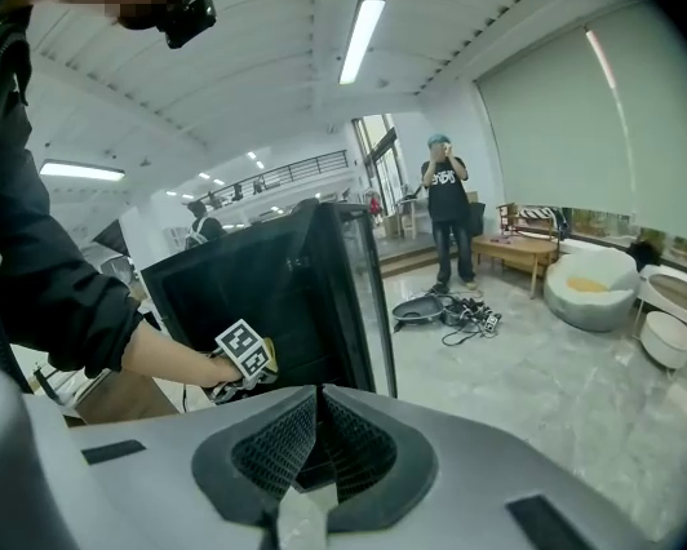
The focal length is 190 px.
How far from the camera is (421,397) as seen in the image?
98.9 centimetres

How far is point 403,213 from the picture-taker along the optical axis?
3865 millimetres

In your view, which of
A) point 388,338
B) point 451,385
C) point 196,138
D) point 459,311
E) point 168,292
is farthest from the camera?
point 196,138

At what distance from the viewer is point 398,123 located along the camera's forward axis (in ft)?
12.16

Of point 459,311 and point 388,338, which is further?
point 459,311

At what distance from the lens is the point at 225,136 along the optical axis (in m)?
2.42

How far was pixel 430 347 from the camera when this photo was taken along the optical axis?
135.8 centimetres

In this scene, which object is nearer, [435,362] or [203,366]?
[203,366]

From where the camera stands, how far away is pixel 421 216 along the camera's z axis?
3548mm

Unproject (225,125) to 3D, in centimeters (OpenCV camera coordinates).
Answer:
(-163.8, -222.4, 217.8)

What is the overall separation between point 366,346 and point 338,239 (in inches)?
9.46

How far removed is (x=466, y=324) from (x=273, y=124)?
149.77 inches

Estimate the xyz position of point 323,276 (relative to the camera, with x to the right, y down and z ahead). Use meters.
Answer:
(-0.040, 0.004, 0.395)

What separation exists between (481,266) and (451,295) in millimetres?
1008

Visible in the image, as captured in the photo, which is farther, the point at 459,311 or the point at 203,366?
the point at 459,311

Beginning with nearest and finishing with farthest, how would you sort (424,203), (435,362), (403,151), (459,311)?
(435,362), (459,311), (424,203), (403,151)

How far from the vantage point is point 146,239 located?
259.2 cm

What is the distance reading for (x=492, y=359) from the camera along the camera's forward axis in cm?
107.5

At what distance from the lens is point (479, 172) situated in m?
2.41

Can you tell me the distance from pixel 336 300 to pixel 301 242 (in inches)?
5.71

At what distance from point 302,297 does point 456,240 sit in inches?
80.60

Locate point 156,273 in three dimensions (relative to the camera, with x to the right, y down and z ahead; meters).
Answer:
(-0.357, -0.010, 0.280)

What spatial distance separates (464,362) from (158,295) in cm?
154.3
